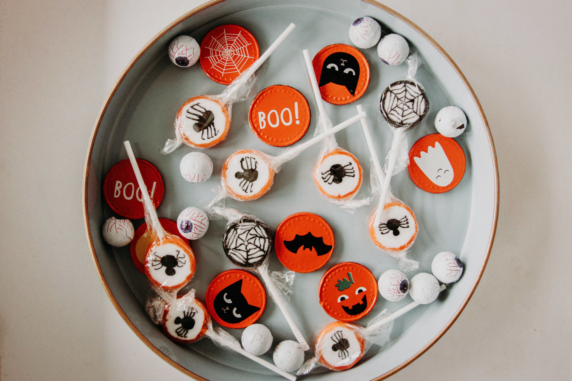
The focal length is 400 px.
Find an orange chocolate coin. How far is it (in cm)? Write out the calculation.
Pixel: (280, 115)
Edges: (260, 91), (298, 140)
Apparent span = sqrt((298 - 260)^2 + (140 - 91)^2) = 62 px
True span ≈ 3.8 cm
Distance = focal length * true span / apparent span = 400 * 3.8 / 62 = 24.5 cm
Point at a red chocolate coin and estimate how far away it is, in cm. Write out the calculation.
Pixel: (130, 189)
Edges: (105, 199), (160, 176)
Apparent span = sqrt((160 - 105)^2 + (199 - 176)^2) = 60 px
True span ≈ 3.6 cm
Distance = focal length * true span / apparent span = 400 * 3.6 / 60 = 24.0 cm
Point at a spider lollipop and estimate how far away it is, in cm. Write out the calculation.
Pixel: (389, 215)
Edges: (358, 105), (405, 271)
Apparent span = sqrt((405 - 358)^2 + (271 - 105)^2) = 173 px
True span ≈ 10.7 cm
Distance = focal length * true span / apparent span = 400 * 10.7 / 173 = 24.7 cm
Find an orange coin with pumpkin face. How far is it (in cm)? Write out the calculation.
Pixel: (348, 291)
Edges: (329, 315), (367, 268)
Apparent span = sqrt((367 - 329)^2 + (315 - 268)^2) = 60 px
True span ≈ 3.8 cm
Distance = focal length * true span / apparent span = 400 * 3.8 / 60 = 25.3 cm
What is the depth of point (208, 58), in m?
0.245
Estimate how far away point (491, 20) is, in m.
0.272
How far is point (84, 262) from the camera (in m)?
0.266
